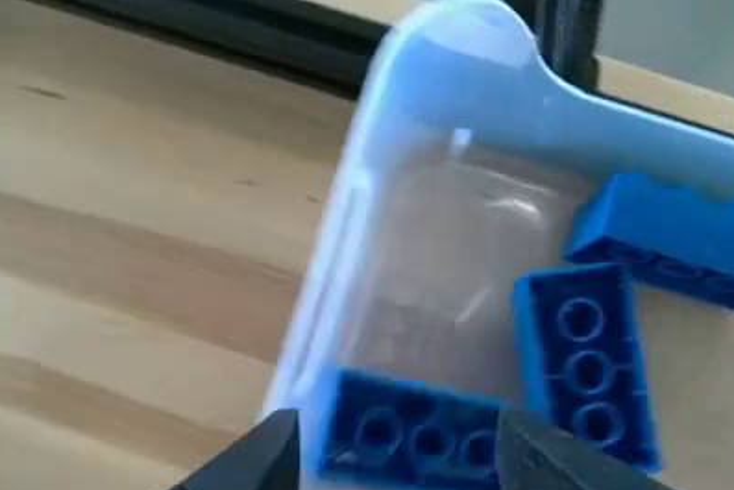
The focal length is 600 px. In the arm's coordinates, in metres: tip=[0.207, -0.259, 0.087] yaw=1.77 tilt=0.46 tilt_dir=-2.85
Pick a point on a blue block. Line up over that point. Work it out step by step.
Blue block: pixel (572, 302)
Going straight down, the gripper lands at: (394, 420)
Error right in the image ≈ 0.054 m
Error up in the image ≈ 0.035 m
Image right, in the arm's axes = (cos(yaw), sin(yaw)) = (cos(1.77), sin(1.77)) = (-0.198, 0.980)
Image up, in the arm's axes = (-sin(yaw), cos(yaw)) = (-0.980, -0.198)
Move = error right × image right + error up × image up = 0.054 × (-0.198, 0.980) + 0.035 × (-0.980, -0.198) = (-0.045, 0.046) m
Target = tip + move = (0.207, -0.259) + (-0.045, 0.046) = (0.162, -0.213) m
Distance to move = √((-0.045)² + 0.046²) = 0.064 m
Lined up before the move (within 0.02 m)? 0.064 ≥ 0.02, so no
